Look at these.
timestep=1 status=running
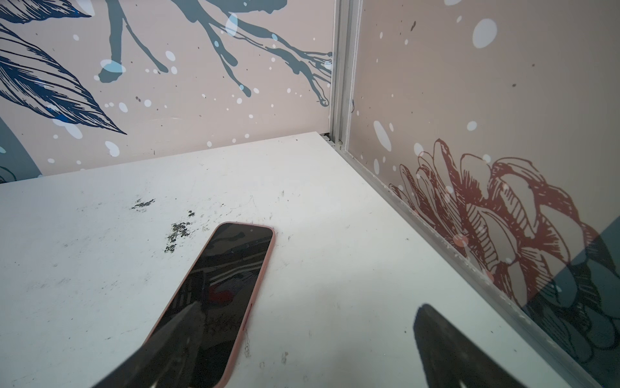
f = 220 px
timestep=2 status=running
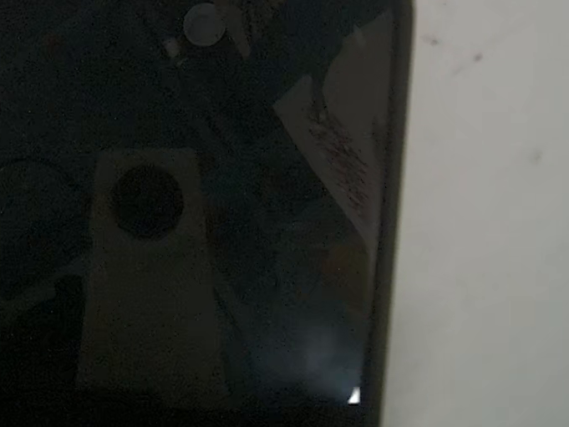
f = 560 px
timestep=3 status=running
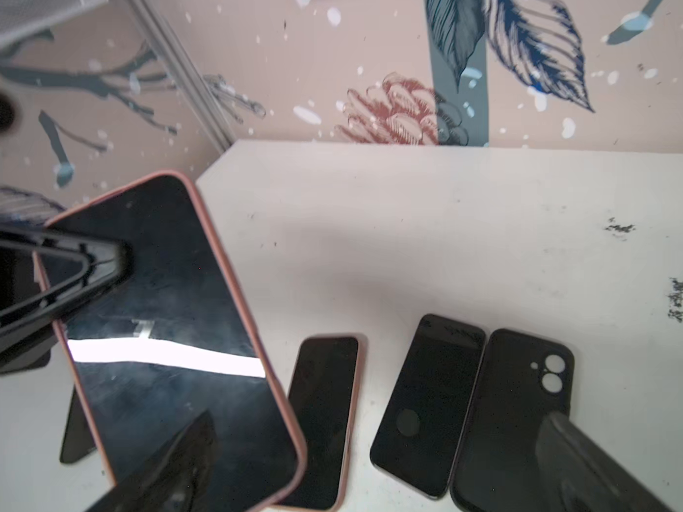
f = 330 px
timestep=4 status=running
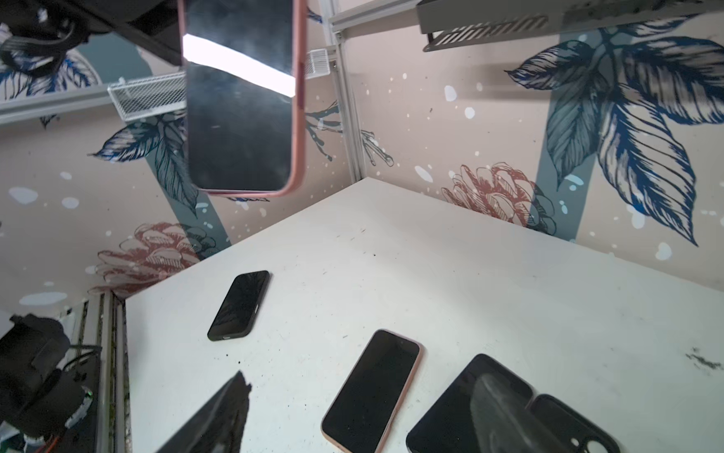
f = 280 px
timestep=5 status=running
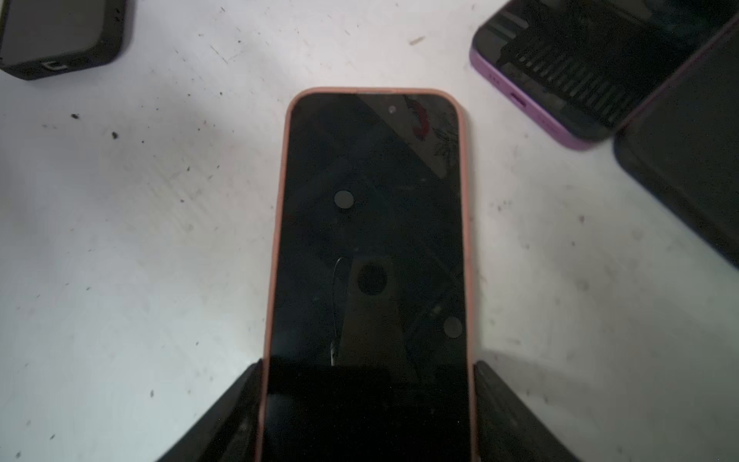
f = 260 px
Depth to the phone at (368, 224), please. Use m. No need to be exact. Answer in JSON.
{"result_m": 0.10}
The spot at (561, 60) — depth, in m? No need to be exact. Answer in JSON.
{"result_m": 0.11}
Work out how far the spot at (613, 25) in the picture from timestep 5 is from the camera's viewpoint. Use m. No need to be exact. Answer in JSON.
{"result_m": 0.11}
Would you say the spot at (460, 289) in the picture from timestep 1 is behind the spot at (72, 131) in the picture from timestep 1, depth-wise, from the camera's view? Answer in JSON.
{"result": false}
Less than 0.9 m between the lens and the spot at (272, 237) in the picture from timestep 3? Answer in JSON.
{"result": true}
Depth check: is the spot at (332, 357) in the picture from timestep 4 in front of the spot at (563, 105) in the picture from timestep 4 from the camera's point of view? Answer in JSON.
{"result": true}
